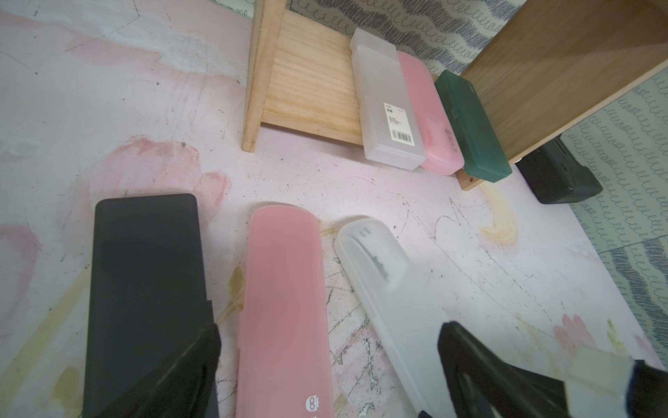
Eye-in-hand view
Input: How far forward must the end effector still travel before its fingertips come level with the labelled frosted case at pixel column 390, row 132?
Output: 8.1 inches more.
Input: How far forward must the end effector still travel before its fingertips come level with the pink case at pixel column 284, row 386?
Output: 1.5 inches more.
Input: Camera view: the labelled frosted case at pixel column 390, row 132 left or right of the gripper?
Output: The answer is right.
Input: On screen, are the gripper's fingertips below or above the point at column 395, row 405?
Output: The gripper's fingertips appear above the point at column 395, row 405 in the photo.
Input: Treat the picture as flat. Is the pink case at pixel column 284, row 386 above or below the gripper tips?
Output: The pink case at pixel column 284, row 386 appears below the gripper tips in the picture.
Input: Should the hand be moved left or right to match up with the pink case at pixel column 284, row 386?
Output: The answer is left.
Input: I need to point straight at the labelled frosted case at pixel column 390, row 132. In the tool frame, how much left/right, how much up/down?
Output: You'd move 2.7 inches right and 1.4 inches up.
